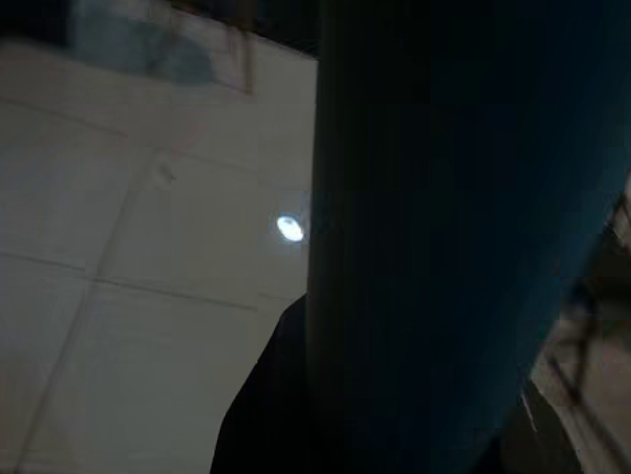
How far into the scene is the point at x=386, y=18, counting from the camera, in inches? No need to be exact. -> 2 in
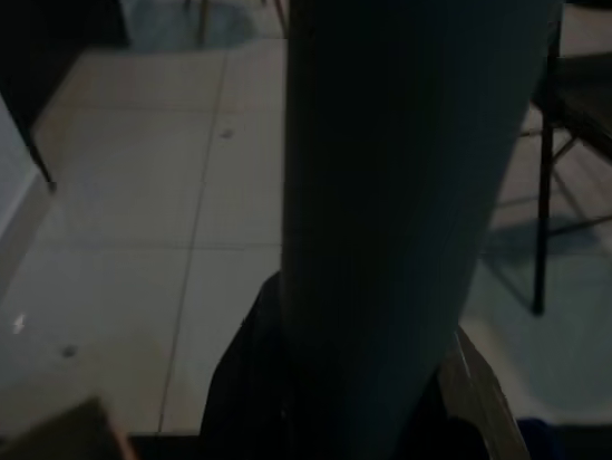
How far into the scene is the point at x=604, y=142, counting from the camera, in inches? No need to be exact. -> 30 in
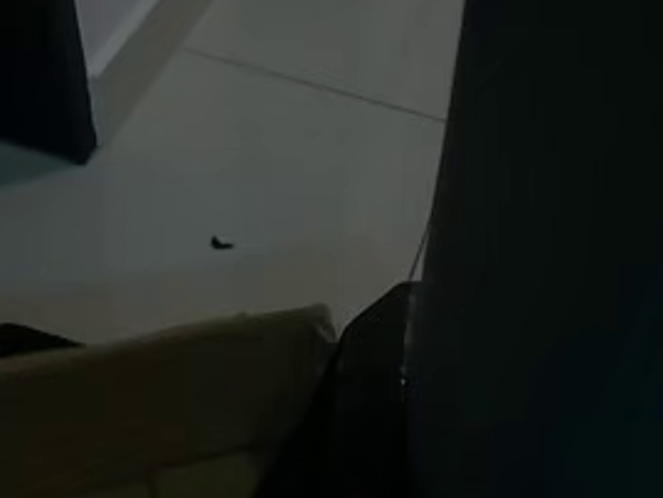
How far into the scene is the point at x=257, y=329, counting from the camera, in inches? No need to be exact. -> 28 in
